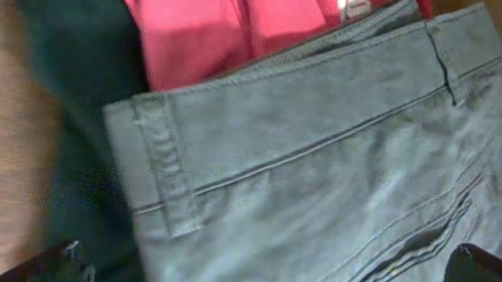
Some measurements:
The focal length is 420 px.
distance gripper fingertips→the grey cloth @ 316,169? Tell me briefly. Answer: approx 7cm
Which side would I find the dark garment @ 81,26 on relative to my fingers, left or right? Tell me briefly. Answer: Left for the dark garment @ 81,26.
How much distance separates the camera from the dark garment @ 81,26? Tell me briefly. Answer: 17cm from the camera.
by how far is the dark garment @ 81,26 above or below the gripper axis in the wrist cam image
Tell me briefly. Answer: Nudge it 3cm up.
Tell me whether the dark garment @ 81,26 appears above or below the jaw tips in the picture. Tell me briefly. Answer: The dark garment @ 81,26 appears above the jaw tips in the picture.
